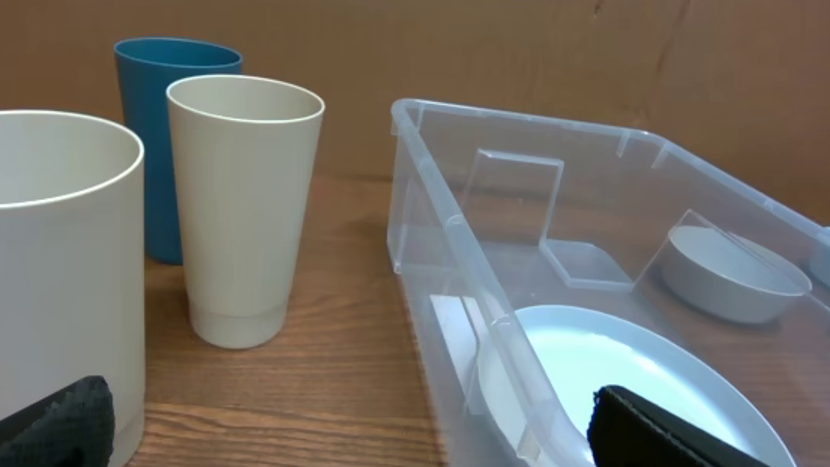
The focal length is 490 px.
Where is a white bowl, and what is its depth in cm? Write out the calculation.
Position in the image: (739, 283)
Edge pixels: (670, 252), (791, 302)
Size in the image = √((791 − 670)² + (302 − 252)²) = 131 px
Actual size ≈ 10.7 cm
Distance from the camera = focal length × actual size / size in the image = 490 × 10.7 / 131 = 40.0 cm
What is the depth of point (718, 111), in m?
0.599
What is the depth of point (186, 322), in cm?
34.9
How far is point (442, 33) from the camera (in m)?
0.540
